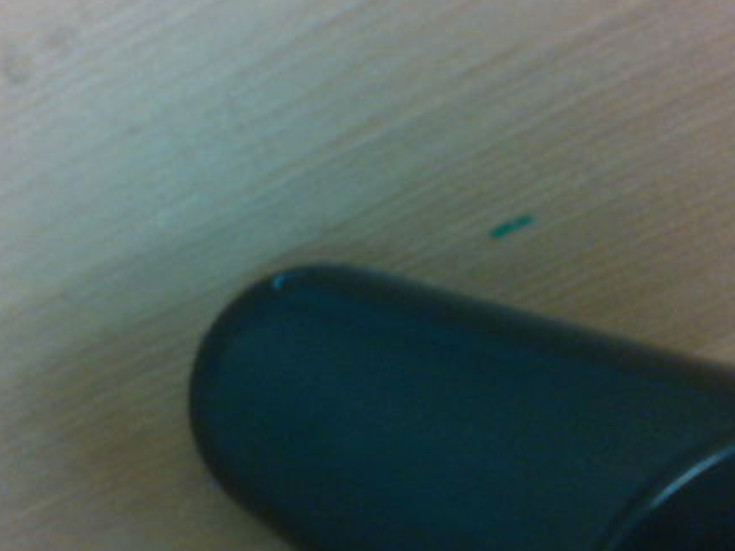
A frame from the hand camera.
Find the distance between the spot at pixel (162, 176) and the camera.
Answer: 14.0cm
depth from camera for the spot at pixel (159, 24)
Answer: 13.8cm
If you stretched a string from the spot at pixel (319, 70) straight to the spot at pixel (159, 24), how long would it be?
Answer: 2.2cm
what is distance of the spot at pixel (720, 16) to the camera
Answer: 14.4cm
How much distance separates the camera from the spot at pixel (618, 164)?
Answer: 14.5cm
